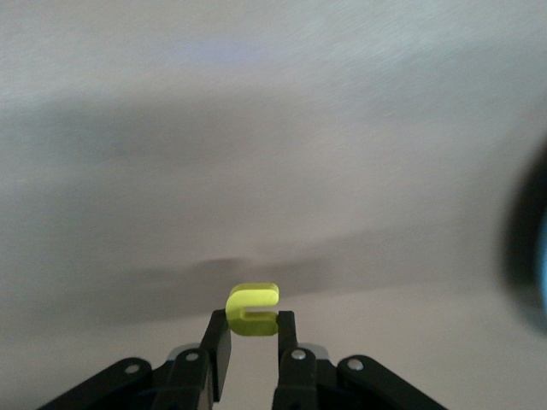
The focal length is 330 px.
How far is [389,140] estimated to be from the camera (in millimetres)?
173

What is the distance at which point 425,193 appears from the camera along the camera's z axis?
0.606 ft

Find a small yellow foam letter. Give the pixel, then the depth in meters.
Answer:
(249,299), 0.141 meters

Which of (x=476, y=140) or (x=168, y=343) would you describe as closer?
(x=476, y=140)

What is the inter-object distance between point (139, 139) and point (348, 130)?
0.106 meters

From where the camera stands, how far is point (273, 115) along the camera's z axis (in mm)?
165

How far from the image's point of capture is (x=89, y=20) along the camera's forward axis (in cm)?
14.6

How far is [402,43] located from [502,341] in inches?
8.17

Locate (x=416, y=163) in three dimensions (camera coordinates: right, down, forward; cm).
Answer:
(7.6, -2.3, 17.9)

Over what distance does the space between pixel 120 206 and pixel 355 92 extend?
13.6 cm

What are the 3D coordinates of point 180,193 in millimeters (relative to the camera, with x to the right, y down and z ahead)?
(-50, -7, 175)

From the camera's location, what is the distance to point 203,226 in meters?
0.183

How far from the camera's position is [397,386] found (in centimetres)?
9.7

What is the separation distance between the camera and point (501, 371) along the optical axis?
0.236m

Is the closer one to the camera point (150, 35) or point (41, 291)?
point (150, 35)

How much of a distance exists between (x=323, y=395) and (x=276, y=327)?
44mm

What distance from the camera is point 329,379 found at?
0.109 meters

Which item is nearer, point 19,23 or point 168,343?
point 19,23
